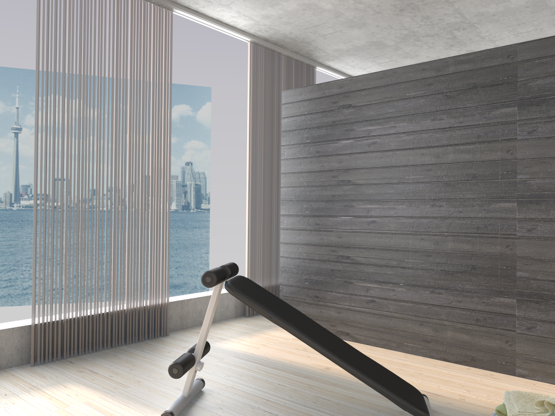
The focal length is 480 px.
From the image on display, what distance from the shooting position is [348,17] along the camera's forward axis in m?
4.24

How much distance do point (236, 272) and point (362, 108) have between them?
6.16ft

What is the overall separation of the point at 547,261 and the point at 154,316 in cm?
291

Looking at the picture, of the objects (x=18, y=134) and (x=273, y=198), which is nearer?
(x=273, y=198)

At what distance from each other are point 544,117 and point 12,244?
106ft

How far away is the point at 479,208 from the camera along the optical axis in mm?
3235

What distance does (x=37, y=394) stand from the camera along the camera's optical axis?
2.70 metres

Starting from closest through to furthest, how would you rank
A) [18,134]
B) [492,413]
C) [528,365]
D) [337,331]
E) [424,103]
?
[492,413] < [528,365] < [424,103] < [337,331] < [18,134]

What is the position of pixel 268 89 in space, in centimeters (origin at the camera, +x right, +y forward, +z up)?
(-10, 493, 122)

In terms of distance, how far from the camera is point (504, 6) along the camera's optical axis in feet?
13.1

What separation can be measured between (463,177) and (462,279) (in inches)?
27.7

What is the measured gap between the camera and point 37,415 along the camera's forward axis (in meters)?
2.41

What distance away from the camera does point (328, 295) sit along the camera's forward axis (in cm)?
402

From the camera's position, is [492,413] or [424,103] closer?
[492,413]

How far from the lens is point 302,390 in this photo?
2800mm

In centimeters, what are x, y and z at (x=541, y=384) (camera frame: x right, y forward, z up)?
(161, 294, -108)

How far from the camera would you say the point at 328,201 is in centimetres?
403

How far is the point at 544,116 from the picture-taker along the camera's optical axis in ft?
9.80

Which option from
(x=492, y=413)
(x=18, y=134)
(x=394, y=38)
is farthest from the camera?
(x=18, y=134)

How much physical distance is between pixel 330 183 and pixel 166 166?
137cm

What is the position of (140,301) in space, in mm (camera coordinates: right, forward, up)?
(-1080, 3792, -742)

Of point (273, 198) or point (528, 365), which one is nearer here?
point (528, 365)

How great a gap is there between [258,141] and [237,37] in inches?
40.2
